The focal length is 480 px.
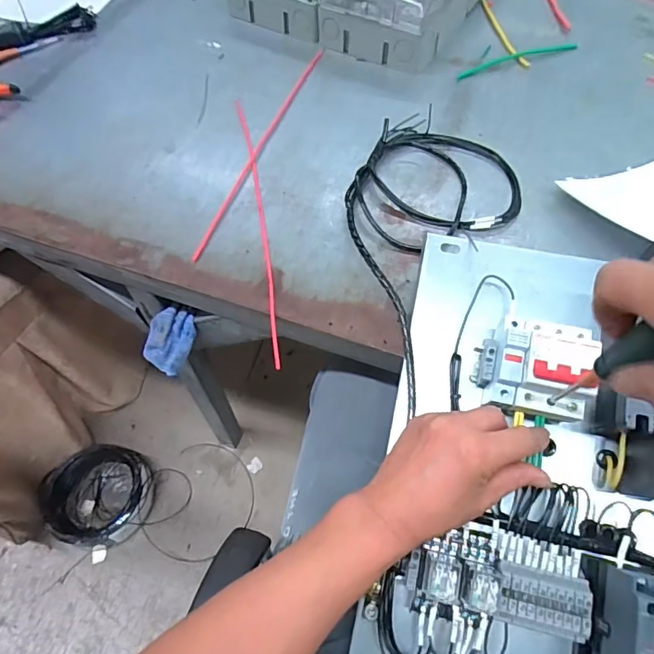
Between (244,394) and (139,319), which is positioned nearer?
(139,319)

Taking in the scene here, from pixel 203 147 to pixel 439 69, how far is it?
0.384 metres

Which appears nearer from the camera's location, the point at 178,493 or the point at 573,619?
the point at 573,619

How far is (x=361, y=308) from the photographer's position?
504mm

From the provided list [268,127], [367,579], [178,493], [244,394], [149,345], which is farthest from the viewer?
[244,394]

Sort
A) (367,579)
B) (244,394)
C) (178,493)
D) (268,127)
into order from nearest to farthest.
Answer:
1. (367,579)
2. (268,127)
3. (178,493)
4. (244,394)

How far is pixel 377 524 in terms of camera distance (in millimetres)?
351

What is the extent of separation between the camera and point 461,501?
0.352 meters

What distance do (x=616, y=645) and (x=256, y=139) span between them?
24.84 inches

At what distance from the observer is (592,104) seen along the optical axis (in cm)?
67.6

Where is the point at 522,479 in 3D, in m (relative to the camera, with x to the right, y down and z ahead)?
(0.155, 0.121, 0.383)

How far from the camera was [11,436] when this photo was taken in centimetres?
86.1

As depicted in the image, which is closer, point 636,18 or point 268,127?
point 268,127

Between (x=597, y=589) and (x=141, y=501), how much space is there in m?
0.818

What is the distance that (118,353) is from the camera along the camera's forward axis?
1.031m

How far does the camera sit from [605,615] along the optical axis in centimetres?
34.6

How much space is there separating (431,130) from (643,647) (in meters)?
0.591

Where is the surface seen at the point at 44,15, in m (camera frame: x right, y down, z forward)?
(-0.471, -0.520, 0.807)

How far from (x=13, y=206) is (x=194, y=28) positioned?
441mm

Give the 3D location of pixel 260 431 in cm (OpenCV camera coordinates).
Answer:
(-15.0, 23.5, 108.5)

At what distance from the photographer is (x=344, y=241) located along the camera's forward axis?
0.552 meters

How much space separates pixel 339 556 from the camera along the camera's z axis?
13.38 inches

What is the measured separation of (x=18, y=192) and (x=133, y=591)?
0.730 metres
